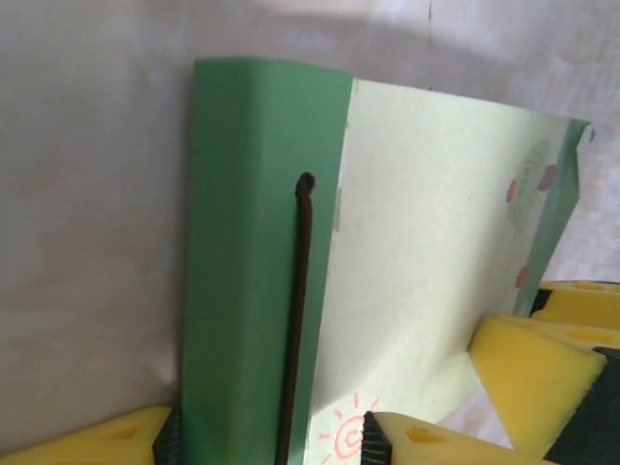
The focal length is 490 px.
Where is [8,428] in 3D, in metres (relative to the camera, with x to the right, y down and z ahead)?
(-0.045, 0.029, 0.067)

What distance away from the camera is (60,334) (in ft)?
0.229

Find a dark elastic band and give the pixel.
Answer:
(298,327)

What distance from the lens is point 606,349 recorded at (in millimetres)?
119

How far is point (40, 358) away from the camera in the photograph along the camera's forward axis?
6.8cm

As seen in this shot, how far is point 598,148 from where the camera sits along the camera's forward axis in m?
0.240

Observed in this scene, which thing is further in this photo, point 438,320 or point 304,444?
point 438,320

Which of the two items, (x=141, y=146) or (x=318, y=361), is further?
(x=318, y=361)

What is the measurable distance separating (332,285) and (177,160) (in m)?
0.035

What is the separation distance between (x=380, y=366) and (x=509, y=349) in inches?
1.85

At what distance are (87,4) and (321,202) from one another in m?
0.042

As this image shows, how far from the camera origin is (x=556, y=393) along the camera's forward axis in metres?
0.122

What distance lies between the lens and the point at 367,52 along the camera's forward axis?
0.343ft

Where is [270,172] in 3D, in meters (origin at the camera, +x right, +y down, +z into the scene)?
(-0.006, -0.008, 0.068)

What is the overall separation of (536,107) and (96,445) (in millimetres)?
171

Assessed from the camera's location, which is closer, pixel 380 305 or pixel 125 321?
pixel 125 321

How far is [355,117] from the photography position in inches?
3.20

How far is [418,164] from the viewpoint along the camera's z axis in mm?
99
